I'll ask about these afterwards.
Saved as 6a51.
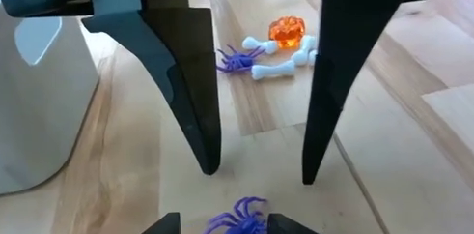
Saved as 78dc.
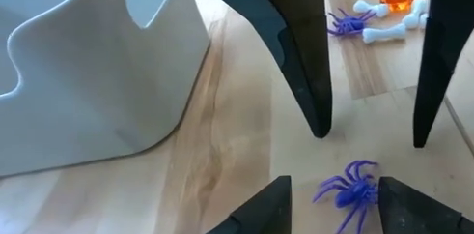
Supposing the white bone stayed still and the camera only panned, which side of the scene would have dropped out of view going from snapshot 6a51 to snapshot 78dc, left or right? right
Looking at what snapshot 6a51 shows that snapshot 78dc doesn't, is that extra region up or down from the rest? up
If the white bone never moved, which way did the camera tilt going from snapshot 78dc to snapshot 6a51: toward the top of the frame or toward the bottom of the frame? toward the top of the frame
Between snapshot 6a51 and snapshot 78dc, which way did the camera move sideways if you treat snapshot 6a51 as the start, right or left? left
